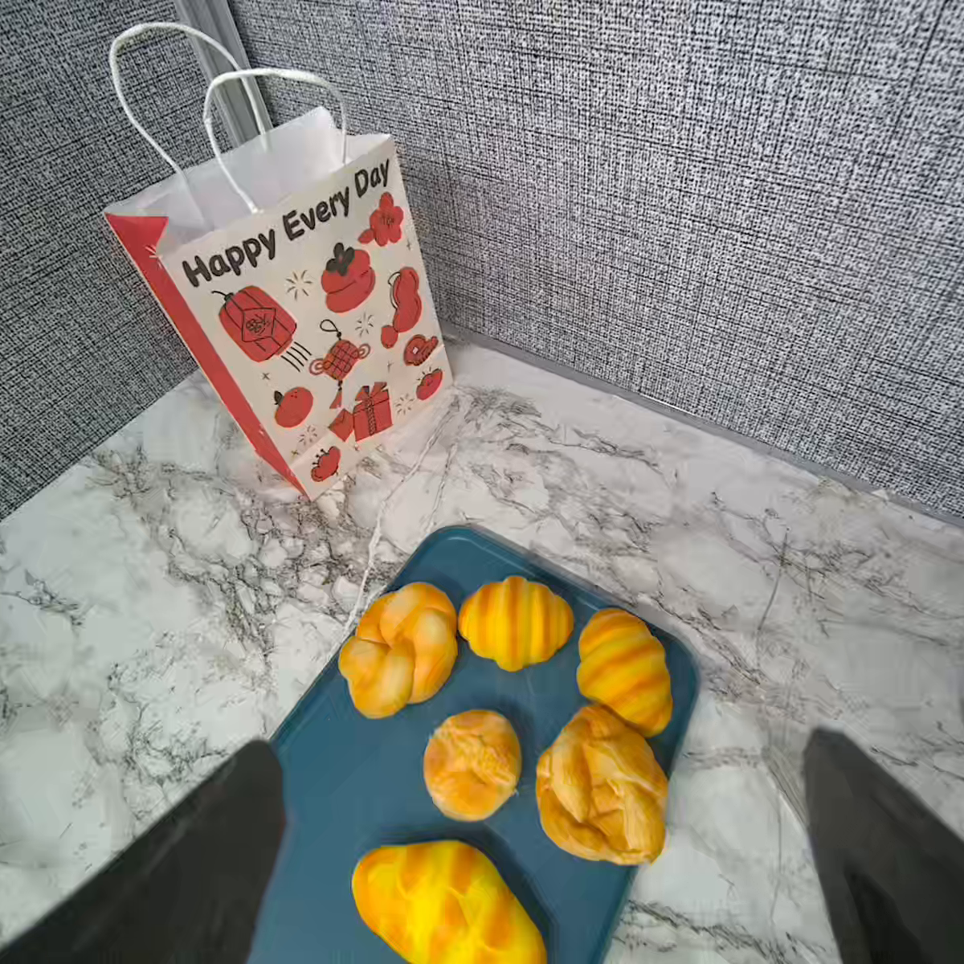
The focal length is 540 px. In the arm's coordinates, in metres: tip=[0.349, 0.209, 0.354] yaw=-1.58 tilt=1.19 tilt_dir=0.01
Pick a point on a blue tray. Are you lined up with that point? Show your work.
Blue tray: pixel (354, 791)
Going straight down, the gripper lands at: (563, 924)
Gap right in the picture ≈ -0.152 m
Gap up in the picture ≈ 0.071 m
Picture right, in the arm's axes = (cos(yaw), sin(yaw)) = (cos(-1.58), sin(-1.58)) = (-0.009, -1.000)
Picture up, in the arm's axes = (-sin(yaw), cos(yaw)) = (1.000, -0.009)
Move = gap right × picture right + gap up × picture up = -0.152 × (-0.009, -1.000) + 0.071 × (1.000, -0.009) = (0.072, 0.151) m
Goal = tip + move = (0.349, 0.209) + (0.072, 0.151) = (0.421, 0.360) m
Length of the move = √(0.072² + 0.151²) = 0.167 m
Lined up (within 0.02 m)? 0.167 ≥ 0.02, so no
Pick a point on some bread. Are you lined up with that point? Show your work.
Bread: pixel (435, 898)
Going straight down, the gripper lands at: (563, 924)
Gap right in the picture ≈ -0.076 m
Gap up in the picture ≈ 0.009 m
Picture right, in the arm's axes = (cos(yaw), sin(yaw)) = (cos(-1.58), sin(-1.58)) = (-0.009, -1.000)
Picture up, in the arm's axes = (-sin(yaw), cos(yaw)) = (1.000, -0.009)
Move = gap right × picture right + gap up × picture up = -0.076 × (-0.009, -1.000) + 0.009 × (1.000, -0.009) = (0.010, 0.076) m
Goal = tip + move = (0.349, 0.209) + (0.010, 0.076) = (0.359, 0.285) m
Length of the move = √(0.010² + 0.076²) = 0.077 m
Lined up (within 0.02 m)? 0.077 ≥ 0.02, so no
